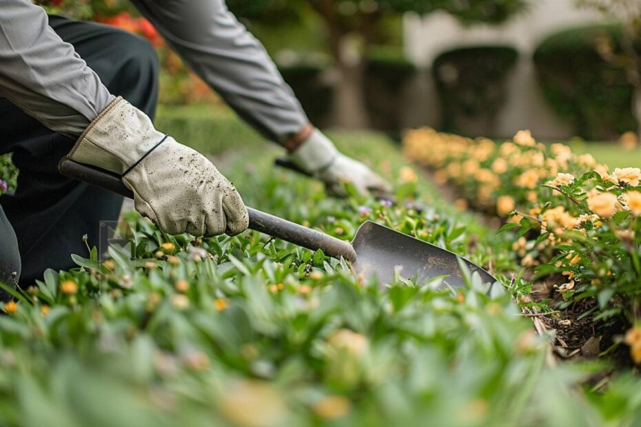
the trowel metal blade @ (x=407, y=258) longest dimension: 7.0 in.
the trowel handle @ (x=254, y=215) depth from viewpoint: 43.0 in.
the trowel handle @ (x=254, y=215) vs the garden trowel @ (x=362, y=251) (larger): The garden trowel.
